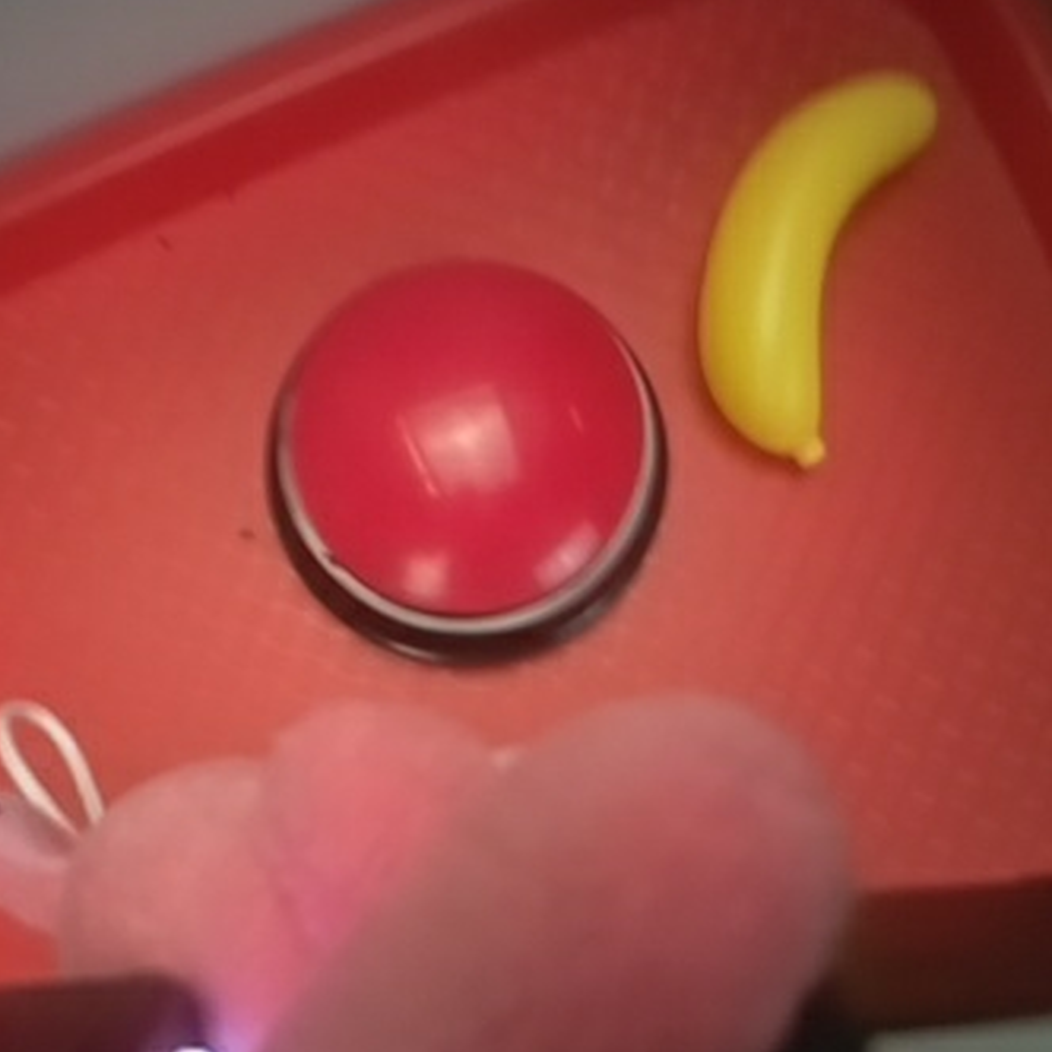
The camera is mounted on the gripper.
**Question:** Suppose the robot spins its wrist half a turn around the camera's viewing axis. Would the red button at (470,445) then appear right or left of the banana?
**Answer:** right

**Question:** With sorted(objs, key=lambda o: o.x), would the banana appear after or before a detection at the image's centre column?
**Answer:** after

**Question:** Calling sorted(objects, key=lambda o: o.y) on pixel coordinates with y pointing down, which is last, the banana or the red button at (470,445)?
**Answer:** the red button

